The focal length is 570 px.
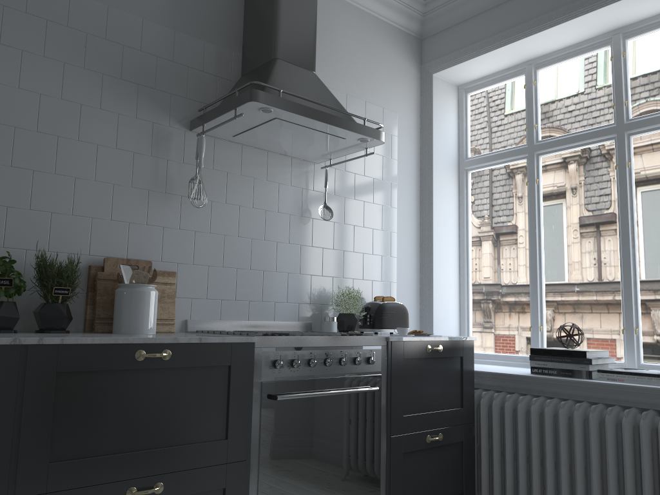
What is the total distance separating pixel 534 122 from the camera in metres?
3.78

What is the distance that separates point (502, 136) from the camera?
3.99 meters

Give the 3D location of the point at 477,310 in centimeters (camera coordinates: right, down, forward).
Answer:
(103, 44, 401)

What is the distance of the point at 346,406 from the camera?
102 inches

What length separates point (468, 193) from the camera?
13.6ft

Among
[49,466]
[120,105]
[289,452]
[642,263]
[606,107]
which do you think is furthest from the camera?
[606,107]

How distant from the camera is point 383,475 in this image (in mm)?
2722

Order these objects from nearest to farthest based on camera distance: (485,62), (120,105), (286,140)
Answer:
(120,105) < (286,140) < (485,62)

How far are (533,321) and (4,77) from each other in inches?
124

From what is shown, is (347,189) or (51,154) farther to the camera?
(347,189)

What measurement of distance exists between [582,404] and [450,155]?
198 cm

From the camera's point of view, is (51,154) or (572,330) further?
(572,330)

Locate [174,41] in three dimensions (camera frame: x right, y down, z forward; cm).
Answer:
(-78, -103, 286)

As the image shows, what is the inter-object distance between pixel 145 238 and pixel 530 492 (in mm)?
2377

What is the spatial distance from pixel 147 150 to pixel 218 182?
15.5 inches

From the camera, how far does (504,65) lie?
3.92 m

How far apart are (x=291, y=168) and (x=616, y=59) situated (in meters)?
2.04

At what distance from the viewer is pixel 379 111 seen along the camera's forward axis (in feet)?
12.5

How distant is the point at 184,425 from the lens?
2.09 metres

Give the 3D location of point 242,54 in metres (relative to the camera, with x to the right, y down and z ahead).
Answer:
(-0.48, -1.05, 3.12)

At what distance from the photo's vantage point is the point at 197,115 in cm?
291

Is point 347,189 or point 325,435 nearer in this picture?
point 325,435

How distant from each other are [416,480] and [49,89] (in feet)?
8.21
